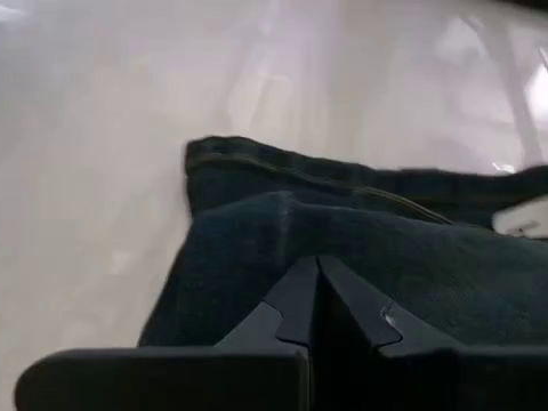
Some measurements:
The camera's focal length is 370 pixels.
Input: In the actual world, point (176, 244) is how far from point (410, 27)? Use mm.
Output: about 247 millimetres
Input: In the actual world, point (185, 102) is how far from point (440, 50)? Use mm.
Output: about 191 millimetres
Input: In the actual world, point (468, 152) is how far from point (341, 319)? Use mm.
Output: about 177 millimetres
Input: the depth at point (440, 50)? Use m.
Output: about 0.269 metres
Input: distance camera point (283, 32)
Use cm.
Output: about 25.6 centimetres
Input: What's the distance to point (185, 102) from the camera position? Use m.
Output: about 0.205 metres
